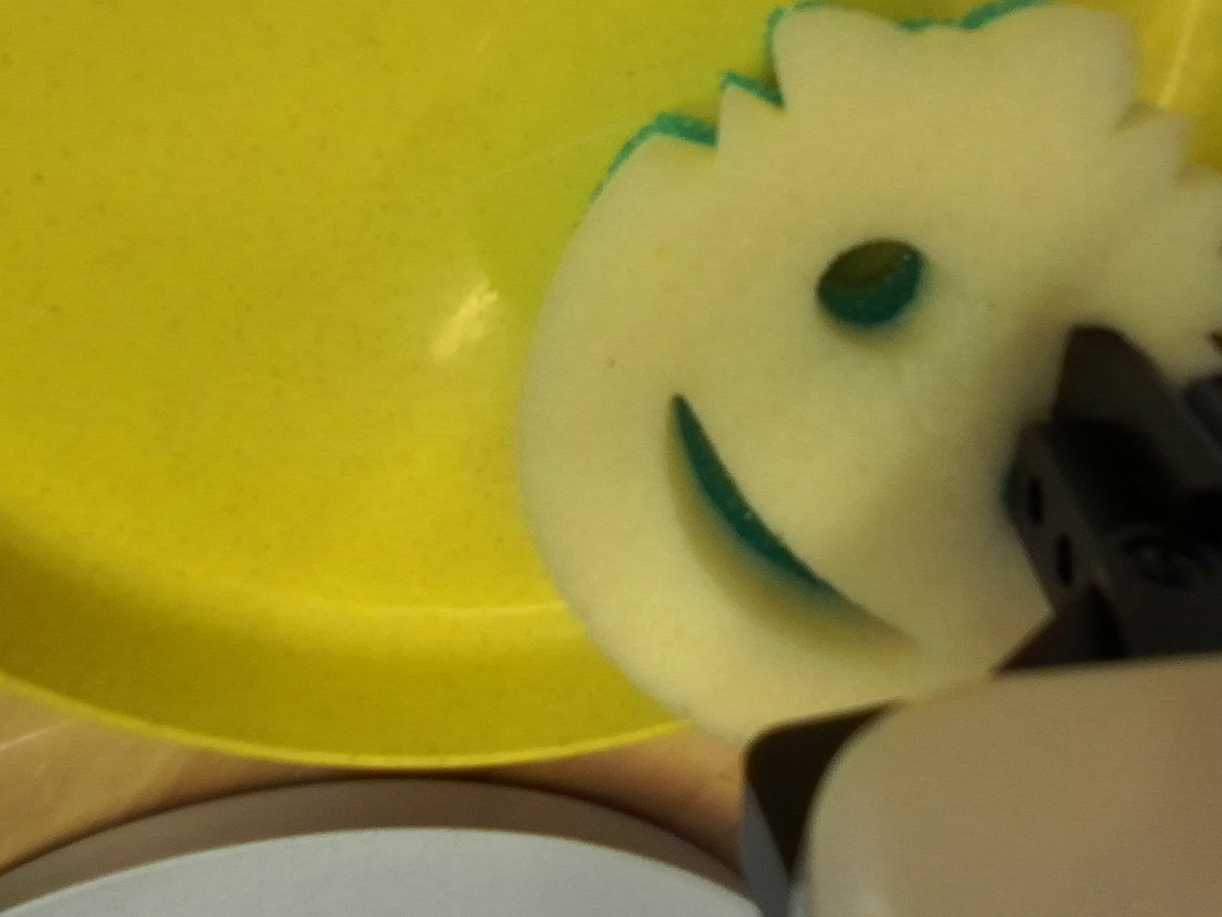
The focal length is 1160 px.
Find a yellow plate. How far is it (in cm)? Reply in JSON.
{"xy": [130, 130], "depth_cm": 16.0}
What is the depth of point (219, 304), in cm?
17.6
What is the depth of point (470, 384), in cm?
19.2
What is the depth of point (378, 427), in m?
0.193
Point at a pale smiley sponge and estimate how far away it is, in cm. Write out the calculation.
Pixel: (729, 574)
Edges: (633, 680), (1088, 10)
Span in the image = sqrt((1088 - 633)^2 + (680 - 10)^2) = 810 px
Real span ≈ 10.3 cm
Depth = focal length * real span / span in the image = 1160 * 10.3 / 810 = 14.8 cm
